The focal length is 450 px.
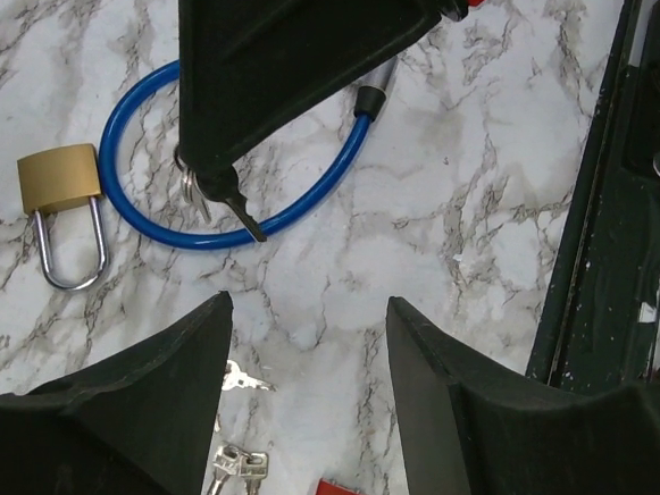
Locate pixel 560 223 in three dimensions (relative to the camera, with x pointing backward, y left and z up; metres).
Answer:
(-0.358, -0.186, 0.020)

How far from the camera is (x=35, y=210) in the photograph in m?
0.328

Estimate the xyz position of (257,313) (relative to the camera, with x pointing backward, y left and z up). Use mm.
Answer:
(-324, 53, -48)

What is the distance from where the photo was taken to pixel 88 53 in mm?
386

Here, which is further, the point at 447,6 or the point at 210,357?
the point at 210,357

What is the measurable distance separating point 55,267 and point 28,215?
1.74 inches

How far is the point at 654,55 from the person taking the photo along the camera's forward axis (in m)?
0.407

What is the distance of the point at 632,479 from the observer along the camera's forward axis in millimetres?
37

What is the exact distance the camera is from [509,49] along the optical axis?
41.0 cm

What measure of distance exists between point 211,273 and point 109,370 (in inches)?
9.90

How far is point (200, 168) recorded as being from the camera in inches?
5.31

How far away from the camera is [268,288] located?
12.98 inches

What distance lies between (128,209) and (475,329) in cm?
27.4

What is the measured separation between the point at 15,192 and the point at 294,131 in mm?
225

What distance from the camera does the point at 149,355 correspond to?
91mm

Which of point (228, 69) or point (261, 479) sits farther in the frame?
point (261, 479)

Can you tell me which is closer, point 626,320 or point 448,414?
point 448,414

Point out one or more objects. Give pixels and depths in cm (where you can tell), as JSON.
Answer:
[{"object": "black rail", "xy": [620, 201], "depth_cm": 36.8}, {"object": "brass padlock", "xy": [61, 184], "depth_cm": 33.0}, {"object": "blue cable lock", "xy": [289, 216]}]
